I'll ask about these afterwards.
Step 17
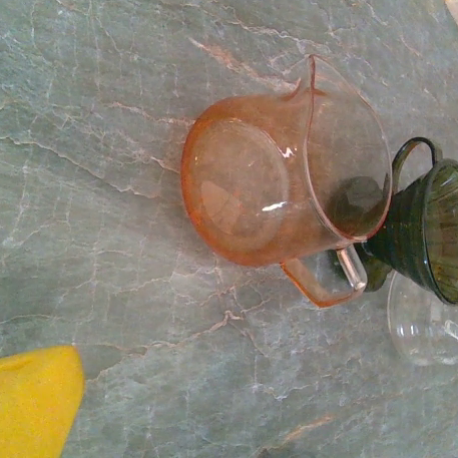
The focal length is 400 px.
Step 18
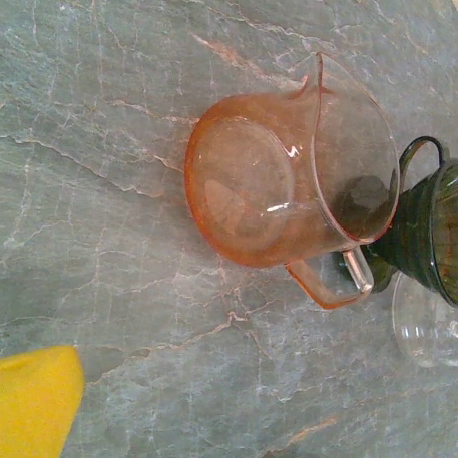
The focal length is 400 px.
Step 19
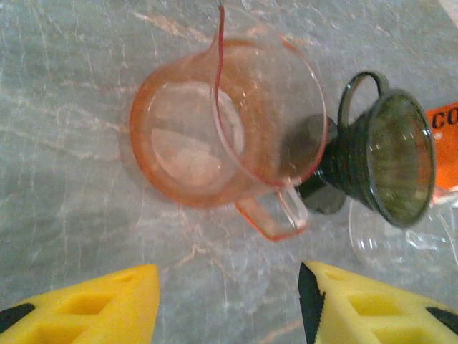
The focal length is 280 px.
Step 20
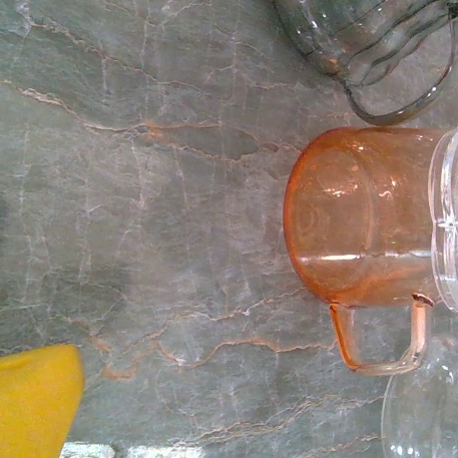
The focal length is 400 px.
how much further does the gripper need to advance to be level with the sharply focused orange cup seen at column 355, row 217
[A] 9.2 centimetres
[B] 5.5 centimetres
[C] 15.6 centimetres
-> A
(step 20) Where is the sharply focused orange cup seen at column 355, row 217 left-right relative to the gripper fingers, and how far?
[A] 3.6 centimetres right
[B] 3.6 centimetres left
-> A
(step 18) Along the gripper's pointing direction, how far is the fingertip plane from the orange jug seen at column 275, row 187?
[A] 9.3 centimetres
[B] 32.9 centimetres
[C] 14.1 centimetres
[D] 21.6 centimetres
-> C
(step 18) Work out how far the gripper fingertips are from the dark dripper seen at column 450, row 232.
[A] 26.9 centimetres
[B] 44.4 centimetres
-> A
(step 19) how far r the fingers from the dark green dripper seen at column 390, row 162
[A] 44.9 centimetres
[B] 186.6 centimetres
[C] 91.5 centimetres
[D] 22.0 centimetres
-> D
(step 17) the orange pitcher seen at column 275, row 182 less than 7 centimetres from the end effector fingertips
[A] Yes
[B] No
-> B
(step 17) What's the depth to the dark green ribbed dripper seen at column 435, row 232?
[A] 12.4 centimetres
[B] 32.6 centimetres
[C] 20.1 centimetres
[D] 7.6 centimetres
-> B
